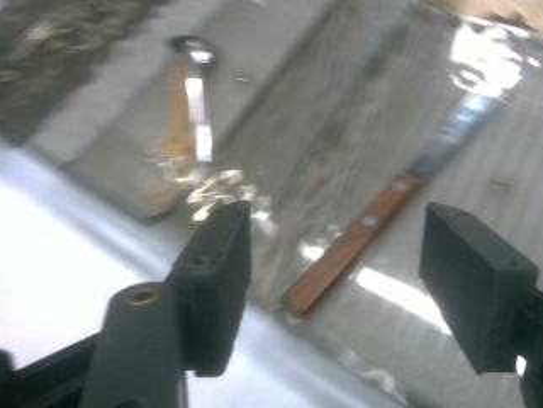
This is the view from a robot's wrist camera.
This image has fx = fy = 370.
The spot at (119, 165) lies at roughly 26.6 cm from the camera.
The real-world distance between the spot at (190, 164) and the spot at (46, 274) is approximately 11.1 cm.
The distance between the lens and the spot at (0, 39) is 36.3 cm.
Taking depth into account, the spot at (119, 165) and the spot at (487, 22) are 28.4 cm apart.
